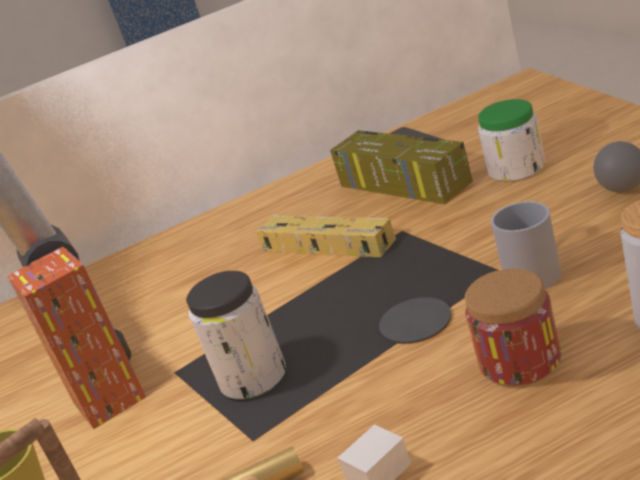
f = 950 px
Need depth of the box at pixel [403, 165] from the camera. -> 1.37 m.
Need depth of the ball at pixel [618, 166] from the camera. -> 1.21 m.
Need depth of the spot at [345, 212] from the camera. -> 1.43 m.
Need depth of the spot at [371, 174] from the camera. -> 1.44 m.
